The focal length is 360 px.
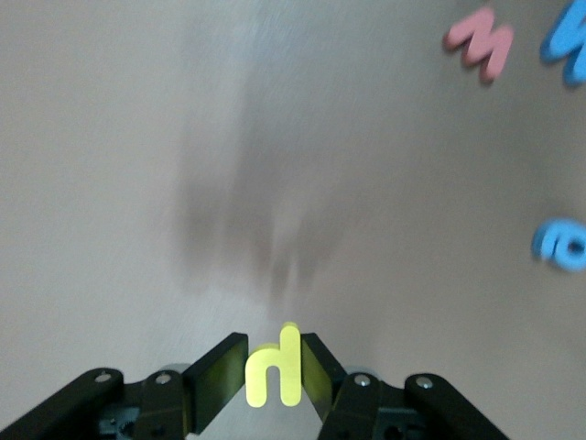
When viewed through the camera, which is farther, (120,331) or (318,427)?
(120,331)

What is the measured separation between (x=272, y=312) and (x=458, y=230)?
0.12 m

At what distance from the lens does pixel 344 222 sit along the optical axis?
0.658 ft

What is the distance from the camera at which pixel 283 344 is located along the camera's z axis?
0.14 metres

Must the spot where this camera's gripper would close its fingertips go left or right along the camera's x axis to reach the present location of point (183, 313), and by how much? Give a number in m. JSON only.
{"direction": "left", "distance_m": 0.053}

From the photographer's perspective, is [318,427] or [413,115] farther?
[413,115]

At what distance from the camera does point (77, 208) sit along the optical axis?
0.19 meters

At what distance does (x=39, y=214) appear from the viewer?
0.19 m

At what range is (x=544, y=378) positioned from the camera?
221mm

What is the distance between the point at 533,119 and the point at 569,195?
0.166ft

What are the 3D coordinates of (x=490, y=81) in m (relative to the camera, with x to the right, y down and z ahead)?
(0.109, -0.080, 0.197)

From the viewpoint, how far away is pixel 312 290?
204mm

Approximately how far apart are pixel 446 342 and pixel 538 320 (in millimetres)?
59

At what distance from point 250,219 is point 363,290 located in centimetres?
7.7

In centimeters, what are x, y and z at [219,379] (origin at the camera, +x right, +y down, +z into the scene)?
(-2.6, 5.3, 12.1)

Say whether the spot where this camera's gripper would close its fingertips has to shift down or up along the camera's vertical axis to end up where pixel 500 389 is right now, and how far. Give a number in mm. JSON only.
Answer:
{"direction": "down", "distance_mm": 41}

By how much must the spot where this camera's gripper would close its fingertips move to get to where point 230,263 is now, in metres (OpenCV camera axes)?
(-0.026, -0.040, 0.035)

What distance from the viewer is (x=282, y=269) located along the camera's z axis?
0.661 ft

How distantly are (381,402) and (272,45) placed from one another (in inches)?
6.82

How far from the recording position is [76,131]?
185 millimetres

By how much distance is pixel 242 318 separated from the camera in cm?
20.3

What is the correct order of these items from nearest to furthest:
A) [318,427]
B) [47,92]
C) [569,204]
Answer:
[318,427] < [47,92] < [569,204]

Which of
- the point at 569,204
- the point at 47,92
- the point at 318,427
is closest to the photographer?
the point at 318,427

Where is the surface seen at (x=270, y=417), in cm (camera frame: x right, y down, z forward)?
(-1.5, 11.6, 21.2)

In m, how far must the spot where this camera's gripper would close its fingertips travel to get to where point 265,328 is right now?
0.04

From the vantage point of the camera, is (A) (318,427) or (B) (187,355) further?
(B) (187,355)

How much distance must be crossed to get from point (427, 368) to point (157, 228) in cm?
17.8
